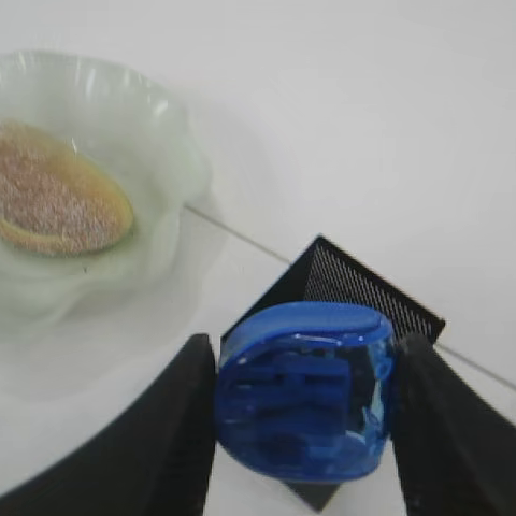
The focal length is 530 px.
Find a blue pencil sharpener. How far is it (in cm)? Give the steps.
Position in the image: (303, 391)
Endpoints: (296, 480), (310, 302)
Size in pixels = √((310 - 296)² + (480 - 302)²) = 179 px
Actual size ≈ 3.9 cm
Depth = focal length · actual size / size in pixels = 530 · 3.9 / 179 = 11.5 cm
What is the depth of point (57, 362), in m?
0.316
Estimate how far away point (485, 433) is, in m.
0.078
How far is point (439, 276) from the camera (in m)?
0.382
